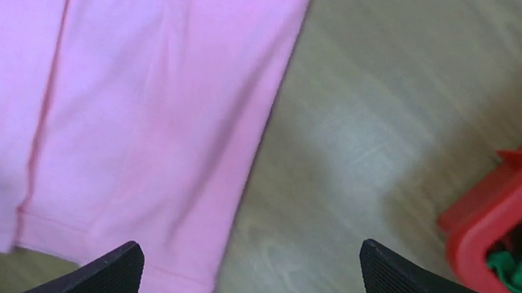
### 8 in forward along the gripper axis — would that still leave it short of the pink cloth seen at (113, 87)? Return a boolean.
False

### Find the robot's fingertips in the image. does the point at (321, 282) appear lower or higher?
Lower

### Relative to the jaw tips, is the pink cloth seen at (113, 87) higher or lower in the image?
Higher

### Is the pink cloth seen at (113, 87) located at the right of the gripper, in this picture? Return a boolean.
False

